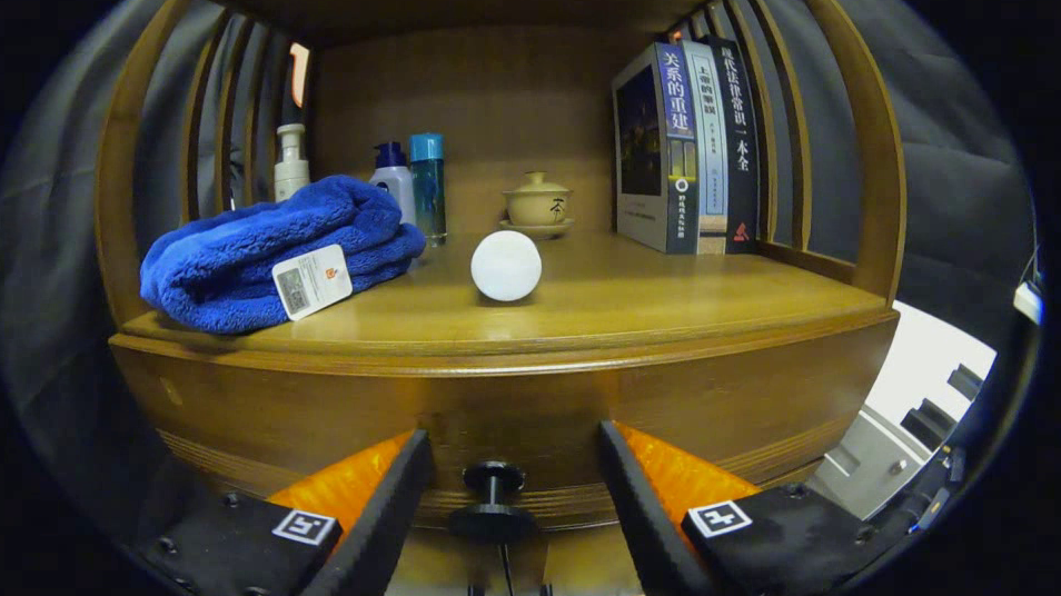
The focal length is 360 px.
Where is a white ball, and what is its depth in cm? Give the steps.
Position in the image: (505, 256)
Edge pixels: (470, 265), (541, 265)
Apparent size = 541 - 470 = 71 px
Real size: about 3.9 cm
Distance = focal length * real size / apparent size = 360 * 3.9 / 71 = 19.8 cm
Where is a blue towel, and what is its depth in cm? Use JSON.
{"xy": [208, 286], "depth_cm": 13.6}
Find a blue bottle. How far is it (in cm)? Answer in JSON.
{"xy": [426, 145], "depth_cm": 38.3}
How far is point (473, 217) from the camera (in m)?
0.522
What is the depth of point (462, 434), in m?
0.148
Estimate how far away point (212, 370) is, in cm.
14.1
